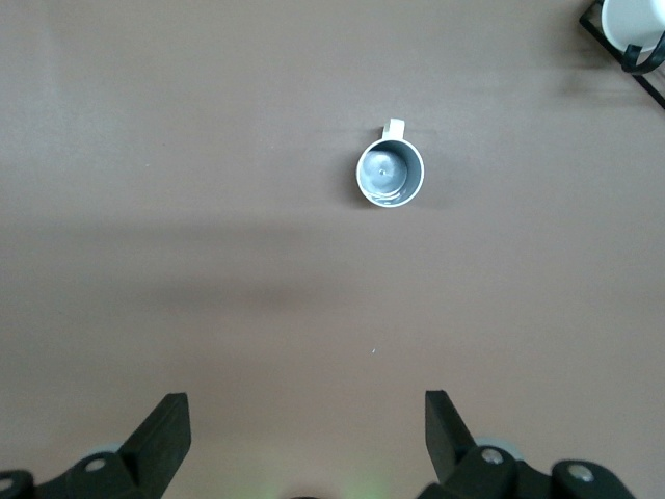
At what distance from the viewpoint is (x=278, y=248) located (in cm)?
60.4

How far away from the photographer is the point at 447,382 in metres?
0.642

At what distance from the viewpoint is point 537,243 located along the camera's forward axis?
0.595 m

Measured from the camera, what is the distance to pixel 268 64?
0.553m

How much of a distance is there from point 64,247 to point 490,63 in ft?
2.223

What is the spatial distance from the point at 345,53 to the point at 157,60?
261 millimetres

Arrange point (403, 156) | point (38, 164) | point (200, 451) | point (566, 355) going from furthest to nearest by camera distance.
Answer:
point (200, 451), point (566, 355), point (38, 164), point (403, 156)

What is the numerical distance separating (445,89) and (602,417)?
57.8 cm

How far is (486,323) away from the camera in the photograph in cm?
62.1

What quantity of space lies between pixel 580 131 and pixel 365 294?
0.385 meters

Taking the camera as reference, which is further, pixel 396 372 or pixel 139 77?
pixel 396 372

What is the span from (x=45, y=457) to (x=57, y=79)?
61.7 centimetres

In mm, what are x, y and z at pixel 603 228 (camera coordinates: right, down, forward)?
(396, -34, 589)

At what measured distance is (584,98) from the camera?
0.554 m

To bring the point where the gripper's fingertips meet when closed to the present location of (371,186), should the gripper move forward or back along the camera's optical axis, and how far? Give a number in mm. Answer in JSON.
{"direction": "forward", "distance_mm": 409}

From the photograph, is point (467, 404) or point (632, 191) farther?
point (467, 404)

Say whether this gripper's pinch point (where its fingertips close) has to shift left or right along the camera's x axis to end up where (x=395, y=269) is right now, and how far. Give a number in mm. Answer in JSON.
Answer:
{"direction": "right", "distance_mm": 101}

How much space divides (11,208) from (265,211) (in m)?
0.382

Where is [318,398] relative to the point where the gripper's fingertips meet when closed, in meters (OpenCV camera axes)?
(-0.016, 0.180, 0.487)

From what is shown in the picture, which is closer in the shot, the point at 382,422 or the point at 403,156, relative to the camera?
the point at 403,156

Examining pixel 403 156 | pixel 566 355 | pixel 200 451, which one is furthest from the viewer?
pixel 200 451

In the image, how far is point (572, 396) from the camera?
2.109 ft

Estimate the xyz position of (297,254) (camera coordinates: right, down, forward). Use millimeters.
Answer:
(-56, 5, 605)

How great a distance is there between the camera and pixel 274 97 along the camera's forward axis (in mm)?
561

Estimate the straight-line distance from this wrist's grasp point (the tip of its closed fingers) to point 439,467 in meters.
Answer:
0.057

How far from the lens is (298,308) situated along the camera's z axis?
0.622m

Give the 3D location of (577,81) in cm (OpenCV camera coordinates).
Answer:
(33.4, -23.4, 55.0)
